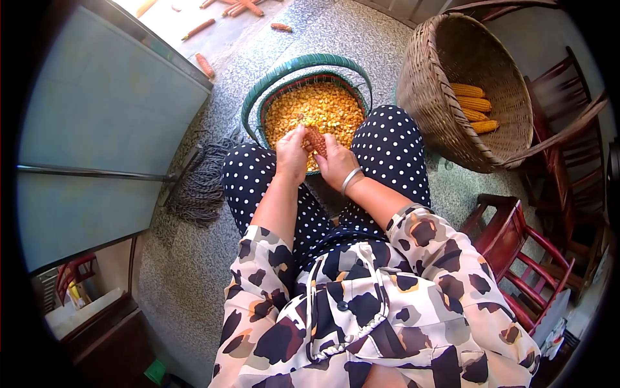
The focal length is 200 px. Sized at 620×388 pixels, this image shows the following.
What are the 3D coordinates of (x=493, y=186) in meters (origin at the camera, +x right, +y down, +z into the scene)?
(0.926, -0.011, 0.774)

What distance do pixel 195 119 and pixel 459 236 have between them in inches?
38.29

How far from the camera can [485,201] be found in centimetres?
69.6

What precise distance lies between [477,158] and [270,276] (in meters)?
0.507

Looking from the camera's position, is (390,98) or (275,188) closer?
(275,188)

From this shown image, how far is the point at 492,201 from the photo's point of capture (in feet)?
2.135

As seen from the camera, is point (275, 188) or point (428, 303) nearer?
point (428, 303)

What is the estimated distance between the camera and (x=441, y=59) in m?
0.583

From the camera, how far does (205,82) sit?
25.74 inches

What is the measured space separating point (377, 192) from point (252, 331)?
289 mm

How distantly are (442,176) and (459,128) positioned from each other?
0.468 m

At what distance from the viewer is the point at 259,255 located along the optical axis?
0.266 metres

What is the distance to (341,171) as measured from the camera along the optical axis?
36.0 centimetres

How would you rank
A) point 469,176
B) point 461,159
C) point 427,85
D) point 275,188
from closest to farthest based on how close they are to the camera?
point 275,188, point 427,85, point 461,159, point 469,176

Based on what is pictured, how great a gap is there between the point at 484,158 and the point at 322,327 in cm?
47.0

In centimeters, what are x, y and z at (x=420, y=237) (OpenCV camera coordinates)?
(14.9, 7.3, 26.5)

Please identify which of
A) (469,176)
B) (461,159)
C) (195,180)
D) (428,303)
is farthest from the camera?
(469,176)

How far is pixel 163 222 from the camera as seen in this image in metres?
0.741

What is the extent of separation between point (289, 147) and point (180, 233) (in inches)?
30.37

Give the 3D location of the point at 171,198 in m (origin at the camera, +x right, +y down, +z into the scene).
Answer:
(-0.650, 0.042, 0.689)

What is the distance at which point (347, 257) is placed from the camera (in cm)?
30.2

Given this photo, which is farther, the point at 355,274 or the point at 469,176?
the point at 469,176

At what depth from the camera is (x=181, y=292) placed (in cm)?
75.9
